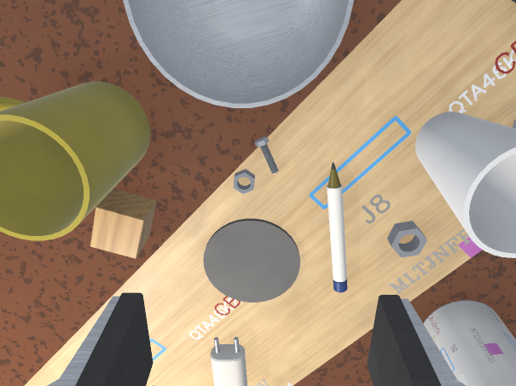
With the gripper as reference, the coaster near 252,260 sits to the left.
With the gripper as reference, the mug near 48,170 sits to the left.
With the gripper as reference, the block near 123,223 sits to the left.
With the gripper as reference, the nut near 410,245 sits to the right.
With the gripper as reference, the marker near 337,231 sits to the right.
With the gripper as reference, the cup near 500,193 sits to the right.
